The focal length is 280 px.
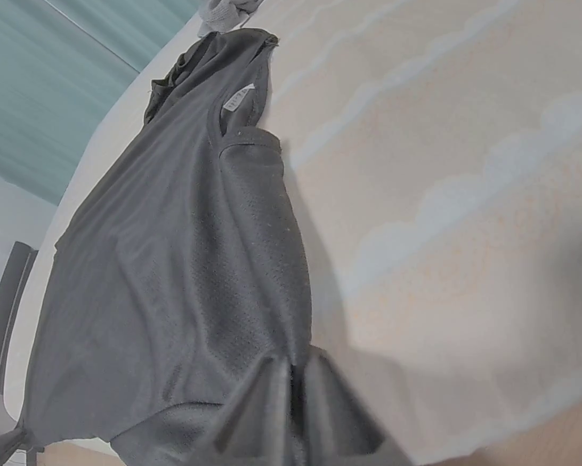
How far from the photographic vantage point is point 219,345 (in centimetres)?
10.7

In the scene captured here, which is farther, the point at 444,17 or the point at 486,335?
the point at 444,17

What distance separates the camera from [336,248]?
0.361 ft

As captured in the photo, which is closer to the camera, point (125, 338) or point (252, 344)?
point (252, 344)

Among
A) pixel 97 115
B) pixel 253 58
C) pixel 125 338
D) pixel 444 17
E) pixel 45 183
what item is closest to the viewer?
pixel 444 17

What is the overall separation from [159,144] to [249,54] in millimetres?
138

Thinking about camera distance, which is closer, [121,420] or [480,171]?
[480,171]

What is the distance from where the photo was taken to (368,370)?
0.086 metres

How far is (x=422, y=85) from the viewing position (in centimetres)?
11.4

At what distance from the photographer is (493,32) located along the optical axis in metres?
0.098

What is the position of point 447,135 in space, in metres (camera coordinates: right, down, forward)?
(0.063, -0.038, 0.097)

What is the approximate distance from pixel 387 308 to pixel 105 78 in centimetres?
202.2

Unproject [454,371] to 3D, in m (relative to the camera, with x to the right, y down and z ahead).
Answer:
(0.049, 0.042, 0.072)

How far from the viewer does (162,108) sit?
0.338 meters

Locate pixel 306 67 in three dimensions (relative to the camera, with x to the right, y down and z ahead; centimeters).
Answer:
(1.2, -12.3, 18.4)

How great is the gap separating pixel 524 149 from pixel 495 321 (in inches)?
2.35

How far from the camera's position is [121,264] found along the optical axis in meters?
0.211

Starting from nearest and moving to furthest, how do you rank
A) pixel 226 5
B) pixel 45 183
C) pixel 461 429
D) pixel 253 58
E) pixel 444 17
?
pixel 461 429 < pixel 444 17 < pixel 253 58 < pixel 226 5 < pixel 45 183

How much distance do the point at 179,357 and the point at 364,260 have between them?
0.329ft

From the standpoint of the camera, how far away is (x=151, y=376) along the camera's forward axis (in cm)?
13.6

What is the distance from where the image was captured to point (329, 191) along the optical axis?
0.124 meters

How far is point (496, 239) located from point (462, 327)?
1.14 inches

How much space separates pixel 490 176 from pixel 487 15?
0.106m
